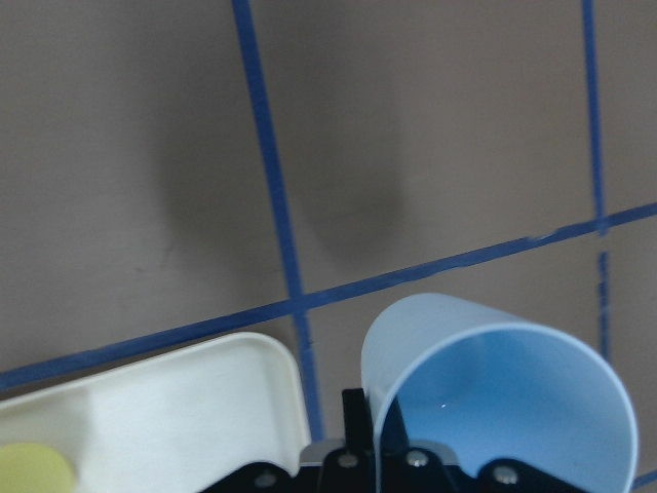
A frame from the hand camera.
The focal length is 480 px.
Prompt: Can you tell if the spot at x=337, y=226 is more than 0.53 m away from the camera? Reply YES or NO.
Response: NO.

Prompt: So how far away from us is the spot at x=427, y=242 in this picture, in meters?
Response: About 0.325 m.

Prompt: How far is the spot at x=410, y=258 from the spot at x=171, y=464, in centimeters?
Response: About 19.9 cm.

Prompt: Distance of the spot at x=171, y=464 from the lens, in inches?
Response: About 11.5 in.

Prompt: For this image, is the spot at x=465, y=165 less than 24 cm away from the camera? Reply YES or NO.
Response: NO.

